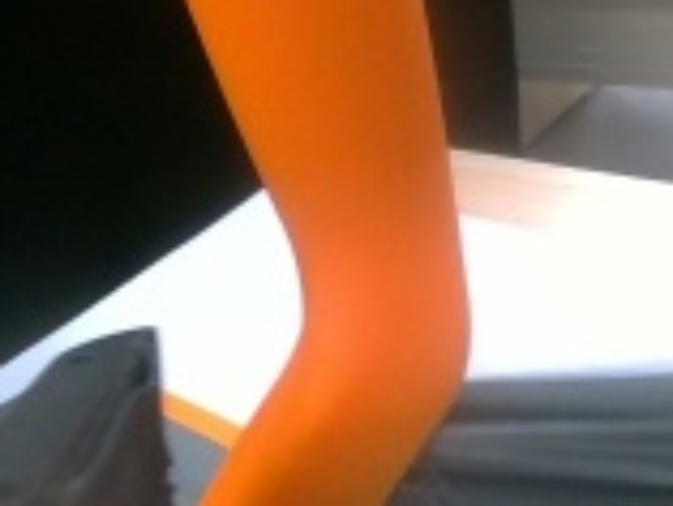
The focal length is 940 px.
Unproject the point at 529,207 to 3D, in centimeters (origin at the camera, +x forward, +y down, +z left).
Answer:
(52.5, -2.5, -10.9)

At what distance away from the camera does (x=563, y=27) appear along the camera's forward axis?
159.2 centimetres

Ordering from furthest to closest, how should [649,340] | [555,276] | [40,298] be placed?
[40,298]
[555,276]
[649,340]

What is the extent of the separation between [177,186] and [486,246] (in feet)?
2.128

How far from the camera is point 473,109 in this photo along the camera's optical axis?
1282mm

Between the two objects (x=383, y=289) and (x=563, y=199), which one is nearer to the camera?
(x=383, y=289)

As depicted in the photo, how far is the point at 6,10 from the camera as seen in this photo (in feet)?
2.967

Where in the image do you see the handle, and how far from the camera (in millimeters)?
(327, 143), 82 millimeters

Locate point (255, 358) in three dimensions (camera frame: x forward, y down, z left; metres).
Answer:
(0.437, 0.050, 0.038)

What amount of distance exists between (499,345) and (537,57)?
1345 mm

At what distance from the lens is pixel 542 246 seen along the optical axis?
0.458 m

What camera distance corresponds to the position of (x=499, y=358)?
39.3cm

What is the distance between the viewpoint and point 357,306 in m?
0.086

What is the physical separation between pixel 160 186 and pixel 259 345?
2.081 ft

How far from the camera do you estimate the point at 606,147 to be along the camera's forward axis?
6.242ft

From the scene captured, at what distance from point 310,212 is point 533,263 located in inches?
14.71

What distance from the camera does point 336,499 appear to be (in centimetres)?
8.9

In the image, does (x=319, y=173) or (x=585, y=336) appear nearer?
(x=319, y=173)
